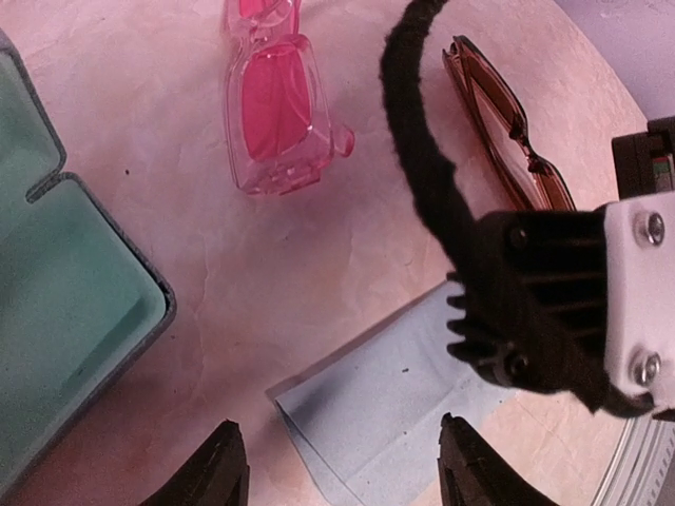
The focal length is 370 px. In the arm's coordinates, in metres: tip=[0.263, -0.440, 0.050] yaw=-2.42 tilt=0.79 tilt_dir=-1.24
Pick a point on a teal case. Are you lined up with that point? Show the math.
Teal case: pixel (85, 303)
Spot straight below the gripper: (304, 415)
Gap right in the picture ≈ -0.081 m
Gap up in the picture ≈ 0.038 m
Picture right, in the arm's axes = (cos(yaw), sin(yaw)) = (cos(-2.42), sin(-2.42)) = (-0.751, -0.661)
Picture up, in the arm's axes = (-sin(yaw), cos(yaw)) = (0.661, -0.751)
Move = gap right × picture right + gap up × picture up = -0.081 × (-0.751, -0.661) + 0.038 × (0.661, -0.751) = (0.086, 0.025) m
Goal = tip + move = (0.263, -0.440) + (0.086, 0.025) = (0.349, -0.415) m
Length of the move = √(0.086² + 0.025²) = 0.090 m
Lined up (within 0.02 m)? 0.090 ≥ 0.02, so no
